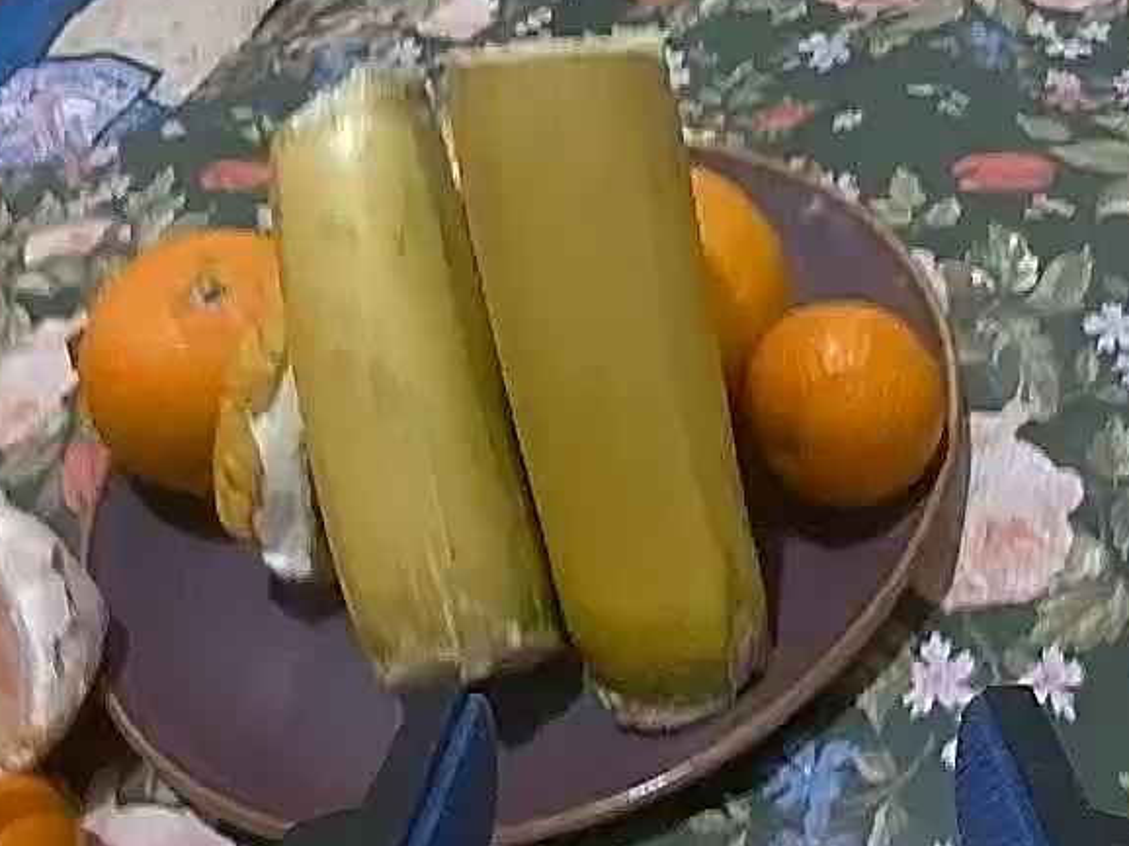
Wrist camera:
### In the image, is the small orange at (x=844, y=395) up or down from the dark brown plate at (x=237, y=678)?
up

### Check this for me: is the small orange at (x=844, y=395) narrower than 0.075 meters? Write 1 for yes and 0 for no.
1

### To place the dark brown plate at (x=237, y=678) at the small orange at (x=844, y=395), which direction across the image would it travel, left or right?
right

